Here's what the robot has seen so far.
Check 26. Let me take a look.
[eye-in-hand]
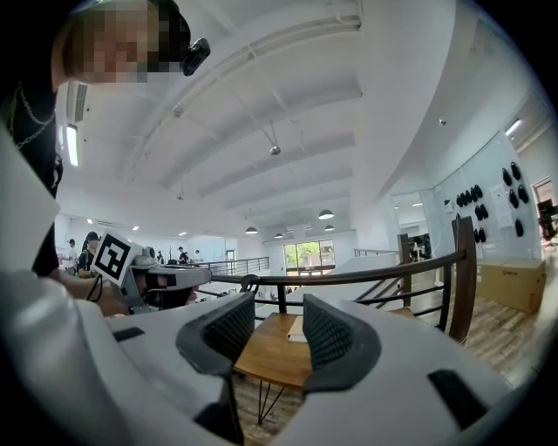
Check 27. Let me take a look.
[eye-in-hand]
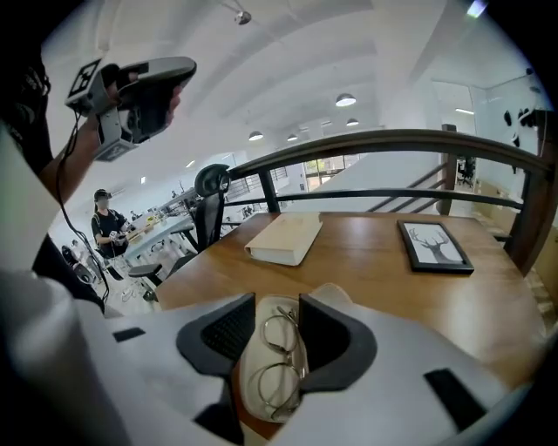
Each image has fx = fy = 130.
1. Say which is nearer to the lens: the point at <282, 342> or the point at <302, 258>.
The point at <282, 342> sits closer.
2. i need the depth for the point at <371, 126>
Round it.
It's roughly 4.3 metres from the lens.
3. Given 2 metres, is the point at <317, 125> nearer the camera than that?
no
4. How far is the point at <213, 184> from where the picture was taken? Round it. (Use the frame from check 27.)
Approximately 0.6 metres.
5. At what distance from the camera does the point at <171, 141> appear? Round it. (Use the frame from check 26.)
2.1 metres or so.
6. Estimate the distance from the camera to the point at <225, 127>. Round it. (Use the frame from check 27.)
It's 4.3 metres away.
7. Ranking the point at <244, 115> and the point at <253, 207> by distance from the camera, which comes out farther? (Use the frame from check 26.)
The point at <253, 207>, I'd say.
